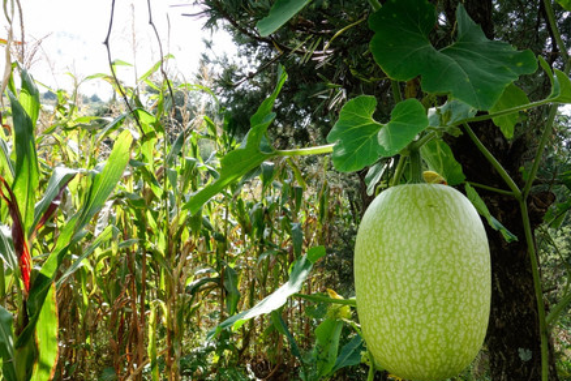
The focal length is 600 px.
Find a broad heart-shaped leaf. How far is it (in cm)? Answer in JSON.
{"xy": [244, 153], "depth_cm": 82.4}
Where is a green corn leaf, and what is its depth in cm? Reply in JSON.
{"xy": [76, 227], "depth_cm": 123.3}
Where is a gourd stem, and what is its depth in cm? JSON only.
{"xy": [537, 295], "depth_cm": 104.6}
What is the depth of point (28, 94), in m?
1.324
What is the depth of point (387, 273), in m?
0.674
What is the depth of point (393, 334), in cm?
68.2
